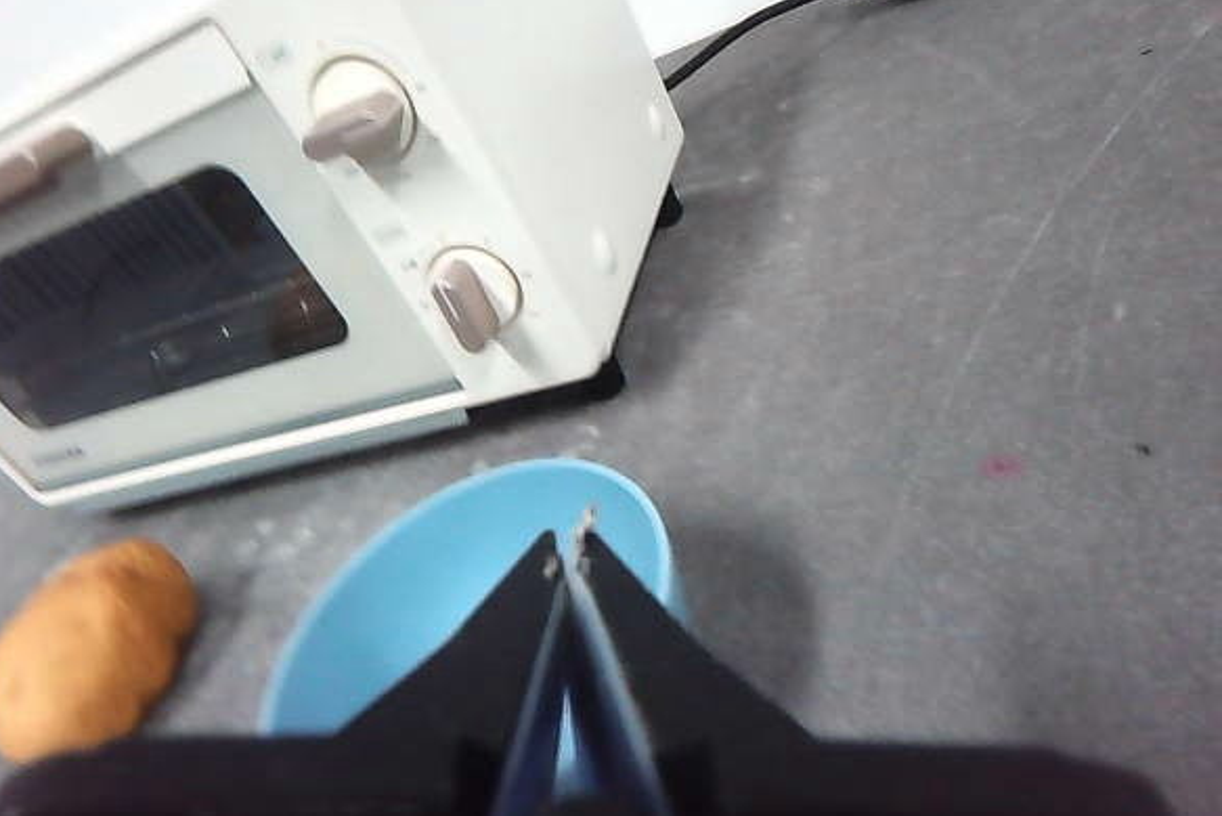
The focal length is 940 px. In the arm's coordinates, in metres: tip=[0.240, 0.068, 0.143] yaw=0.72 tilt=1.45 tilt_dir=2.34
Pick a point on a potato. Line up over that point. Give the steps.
Potato: pixel (86, 647)
Spot straight below the gripper: below the image
Gap right in the image ~ -0.237 m
Gap up in the image ~ 0.161 m
Image right, in the arm's axes = (cos(yaw), sin(yaw)) = (cos(0.72), sin(0.72)) = (0.752, 0.659)
Image up, in the arm's axes = (-sin(yaw), cos(yaw)) = (-0.659, 0.752)
Move = gap right * image right + gap up * image up = -0.237 * (0.752, 0.659) + 0.161 * (-0.659, 0.752) = (-0.284, -0.035) m
Goal = tip + move = (0.240, 0.068) + (-0.284, -0.035) = (-0.044, 0.033) m
Length of the move = sqrt((-0.284)**2 + (-0.035)**2) = 0.286 m
Lined up to begin with (within 0.02 m)? 0.286 >= 0.02, so no
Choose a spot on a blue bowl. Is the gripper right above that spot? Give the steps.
Blue bowl: pixel (430, 607)
Spot straight below the gripper: below the image
Gap right in the image ~ -0.090 m
Gap up in the image ~ 0.126 m
Image right, in the arm's axes = (cos(yaw), sin(yaw)) = (cos(0.72), sin(0.72)) = (0.752, 0.659)
Image up, in the arm's axes = (-sin(yaw), cos(yaw)) = (-0.659, 0.752)
Move = gap right * image right + gap up * image up = -0.090 * (0.752, 0.659) + 0.126 * (-0.659, 0.752) = (-0.151, 0.035) m
Goal = tip + move = (0.240, 0.068) + (-0.151, 0.035) = (0.089, 0.103) m
Length of the move = sqrt((-0.151)**2 + 0.035**2) = 0.155 m
Lined up (within 0.02 m)? 0.155 >= 0.02, so no
